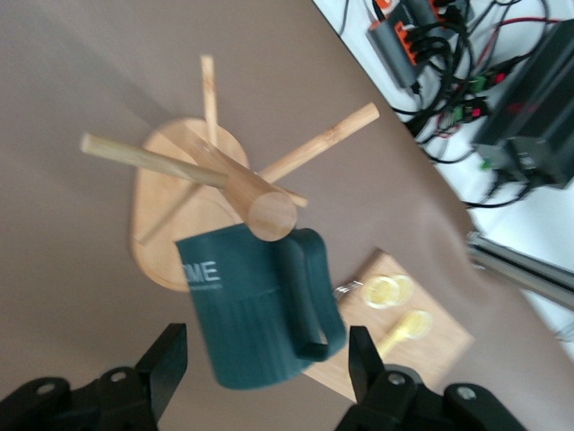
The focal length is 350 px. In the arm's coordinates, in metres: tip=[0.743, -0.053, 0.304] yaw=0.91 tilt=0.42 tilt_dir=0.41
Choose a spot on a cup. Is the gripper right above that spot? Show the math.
Cup: at (247, 314)
Going straight down, the gripper lands at: (248, 313)
Gap right in the picture ≈ 0.000 m
Gap up in the picture ≈ -0.001 m
Picture right, in the arm's axes = (cos(yaw), sin(yaw)) = (cos(0.91), sin(0.91)) = (0.614, 0.790)
Picture up, in the arm's axes = (-sin(yaw), cos(yaw)) = (-0.790, 0.614)
Move = gap right × picture right + gap up × picture up = 0.000 × (0.614, 0.790) + (-0.001) × (-0.790, 0.614) = (0.001, -0.001) m
New position = tip + move = (0.743, -0.053) + (0.001, -0.001) = (0.744, -0.054) m
Distance to move = √(0.001² + (-0.001)²) = 0.001 m
Lined up (within 0.02 m)? 0.001 < 0.02, so yes
